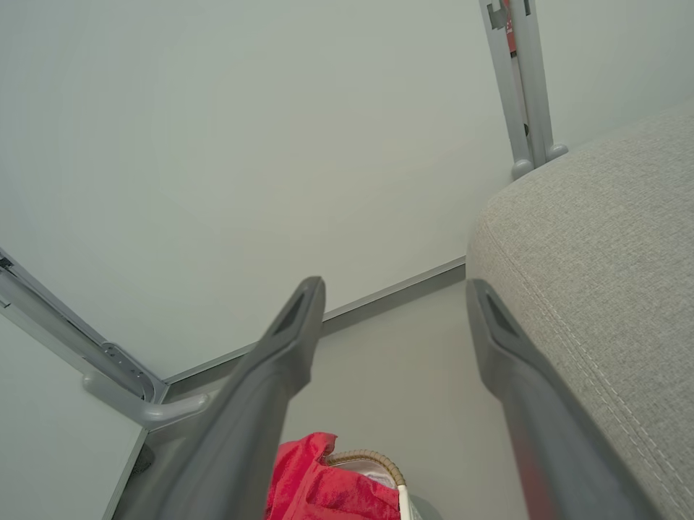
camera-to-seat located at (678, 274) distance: 0.202 metres
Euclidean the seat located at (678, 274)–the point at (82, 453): 0.899 metres
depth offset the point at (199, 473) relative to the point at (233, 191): -0.618 metres
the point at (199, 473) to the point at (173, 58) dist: 0.652 metres
